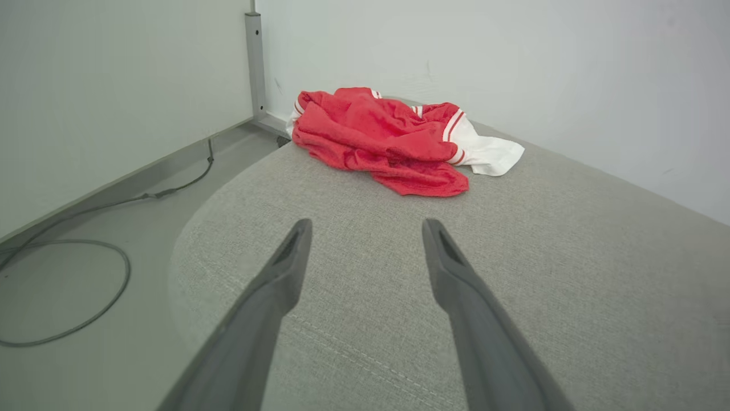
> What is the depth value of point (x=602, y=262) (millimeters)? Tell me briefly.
Point (x=602, y=262) appears at a camera distance of 264 millimeters.
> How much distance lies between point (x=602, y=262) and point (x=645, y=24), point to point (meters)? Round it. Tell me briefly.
The distance of point (x=602, y=262) from point (x=645, y=24) is about 0.49 meters.
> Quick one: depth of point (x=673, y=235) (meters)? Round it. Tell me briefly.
The depth of point (x=673, y=235) is 0.32 meters.
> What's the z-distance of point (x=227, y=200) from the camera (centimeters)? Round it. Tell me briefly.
Along the camera's viewing axis, point (x=227, y=200) is 29 centimeters out.
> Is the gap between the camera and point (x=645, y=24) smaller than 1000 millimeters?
yes
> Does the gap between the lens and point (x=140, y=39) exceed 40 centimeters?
yes
